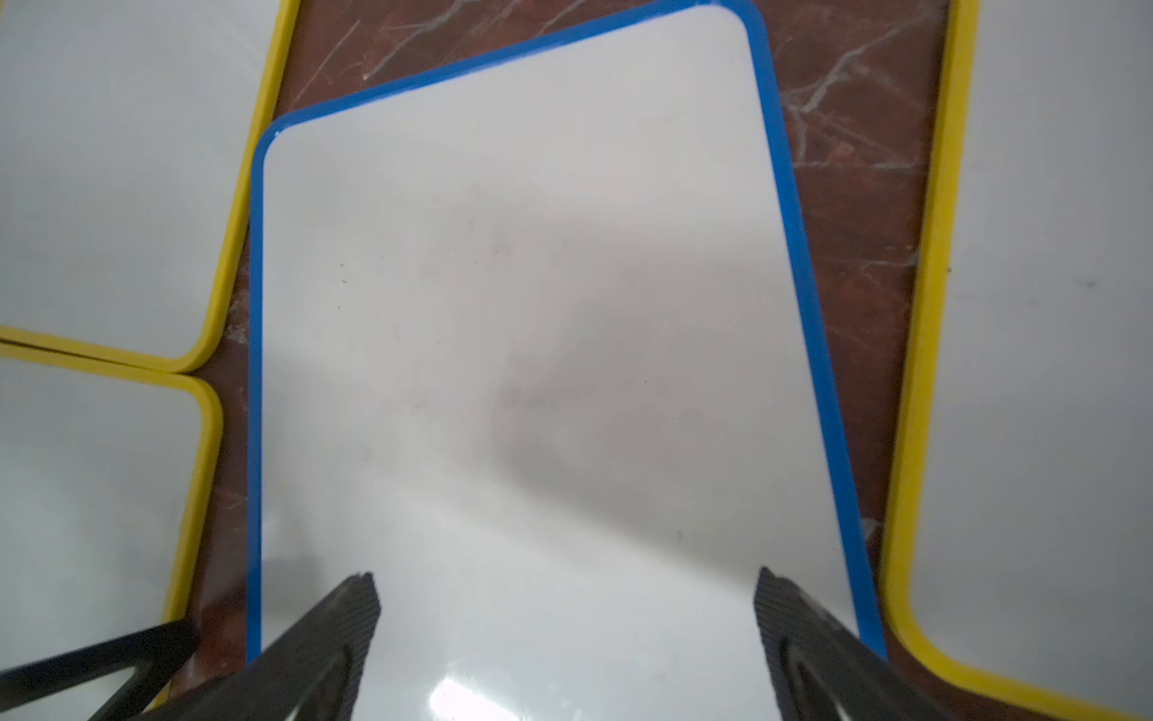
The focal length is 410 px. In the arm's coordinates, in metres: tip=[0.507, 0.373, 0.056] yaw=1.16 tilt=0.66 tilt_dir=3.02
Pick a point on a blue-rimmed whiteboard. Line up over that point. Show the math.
Blue-rimmed whiteboard: pixel (546, 431)
Going straight down, the gripper lands at: (591, 549)
Offset right in the image: about -0.016 m
Offset up in the image: about 0.036 m
Image right, in the arm's axes = (cos(yaw), sin(yaw)) = (cos(1.16), sin(1.16)) = (0.399, 0.917)
Image up, in the arm's axes = (-sin(yaw), cos(yaw)) = (-0.917, 0.399)
Move = offset right * image right + offset up * image up = -0.016 * (0.399, 0.917) + 0.036 * (-0.917, 0.399) = (-0.039, 0.000) m
Target = tip + move = (0.507, 0.373) + (-0.039, 0.000) = (0.468, 0.373) m
Length of the move = sqrt((-0.039)^2 + 0.000^2) = 0.039 m
Lined up before moving (within 0.02 m)? 0.039 >= 0.02, so no
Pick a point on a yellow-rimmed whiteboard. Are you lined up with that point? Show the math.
Yellow-rimmed whiteboard: pixel (1018, 539)
Going straight down, the gripper lands at: (591, 549)
Offset right in the image: about 0.119 m
Offset up in the image: about 0.009 m
Image right, in the arm's axes = (cos(yaw), sin(yaw)) = (cos(1.16), sin(1.16)) = (0.399, 0.917)
Image up, in the arm's axes = (-sin(yaw), cos(yaw)) = (-0.917, 0.399)
Move = offset right * image right + offset up * image up = 0.119 * (0.399, 0.917) + 0.009 * (-0.917, 0.399) = (0.039, 0.113) m
Target = tip + move = (0.507, 0.373) + (0.039, 0.113) = (0.546, 0.486) m
Length of the move = sqrt(0.039^2 + 0.113^2) = 0.120 m
Lined up (within 0.02 m)? 0.120 >= 0.02, so no
